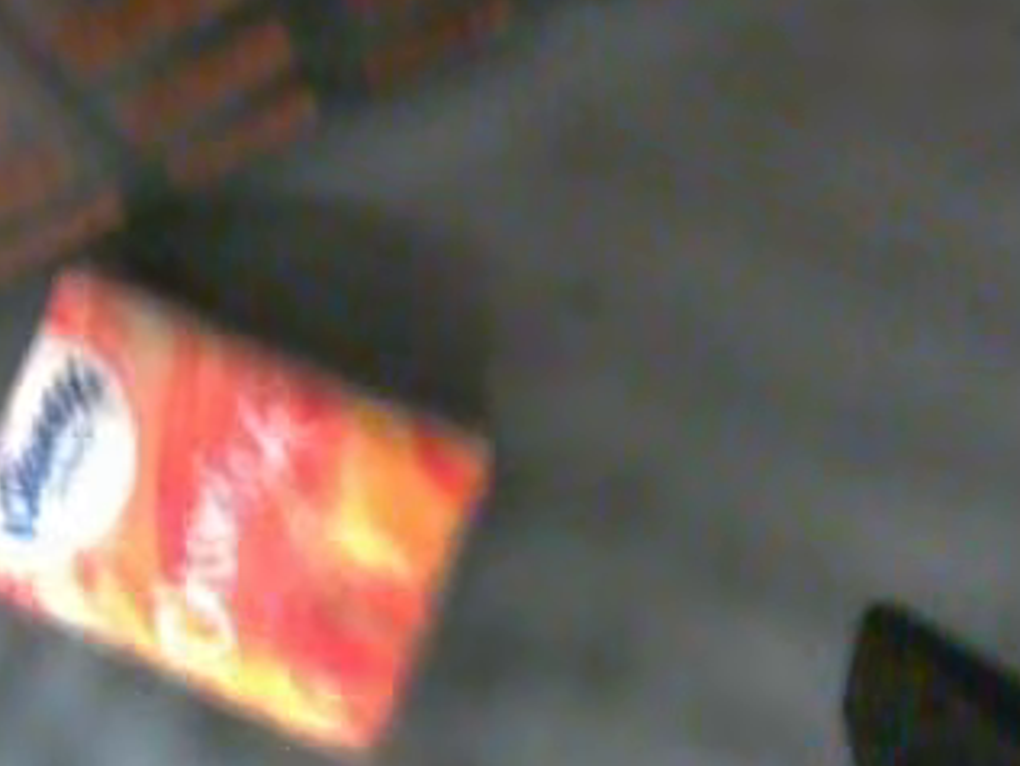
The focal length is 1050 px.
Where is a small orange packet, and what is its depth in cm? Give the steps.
Pixel: (217, 510)
Opposite edges: (0, 421), (432, 607)
Size in pixels = sqrt((432 - 0)^2 + (607 - 421)^2) = 470 px
Physical size: about 7.4 cm
Distance = focal length * physical size / size in pixels = 1050 * 7.4 / 470 = 16.5 cm
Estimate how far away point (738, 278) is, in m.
0.189
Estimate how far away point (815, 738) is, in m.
0.179
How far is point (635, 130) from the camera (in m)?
0.193
